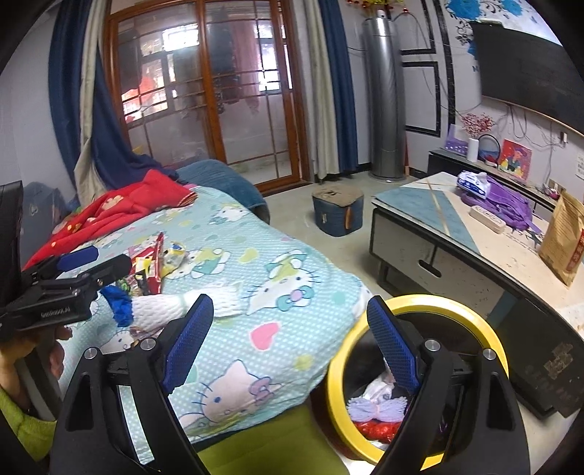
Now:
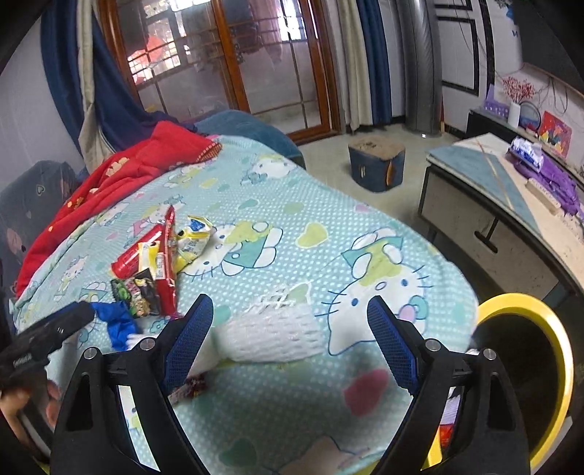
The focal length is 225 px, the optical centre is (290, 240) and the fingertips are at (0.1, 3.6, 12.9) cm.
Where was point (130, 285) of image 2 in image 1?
[130, 280]
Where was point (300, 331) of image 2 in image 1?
[228, 299]
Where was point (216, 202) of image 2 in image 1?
[190, 236]
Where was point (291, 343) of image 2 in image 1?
[220, 304]
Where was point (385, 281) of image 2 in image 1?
[286, 278]
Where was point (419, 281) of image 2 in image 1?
[310, 278]
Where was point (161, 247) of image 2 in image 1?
[153, 257]
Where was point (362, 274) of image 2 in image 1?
[274, 275]
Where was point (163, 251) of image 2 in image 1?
[155, 260]
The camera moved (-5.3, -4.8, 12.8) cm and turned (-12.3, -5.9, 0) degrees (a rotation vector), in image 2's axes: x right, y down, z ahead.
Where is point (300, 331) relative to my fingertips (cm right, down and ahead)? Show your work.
Same point in image 1: (228, 299)
Lens distortion: small
Corrected for the turn = (228, 299) rotated by (12.3, 5.9, 0) degrees = (254, 249)
Shift in y = 249 - 331 = -82 px
Pixels from centre = 249 - 240 = 9 px
Depth = (focal length * move down - pixels from centre * move ahead) / shift = (225 * (-4.8) - 9 * 12.8) / (-82) = (-1080 - 115.2) / (-82) = -1195.2 / (-82) = 14.6 cm
Right of the camera ≈ 0.7 cm
Down from the camera ≈ 6.3 cm
Offset = (right, down, depth) - fingertips = (0.7, 6.3, 14.6) - (0.1, 3.6, 12.9) = (0.6, 2.7, 1.7) cm
Between the fingers? no
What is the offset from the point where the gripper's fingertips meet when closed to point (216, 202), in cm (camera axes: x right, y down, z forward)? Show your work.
Same point in image 1: (190, 236)
Lens distortion: too large to triangulate
Depth ≈ 32.4 cm
Right of the camera ≈ -11.2 cm
Down from the camera ≈ -5.7 cm
Offset = (right, down, depth) - fingertips = (-11.2, -5.7, 32.4) - (0.1, 3.6, 12.9) = (-11.3, -9.3, 19.5) cm
Between the fingers? no
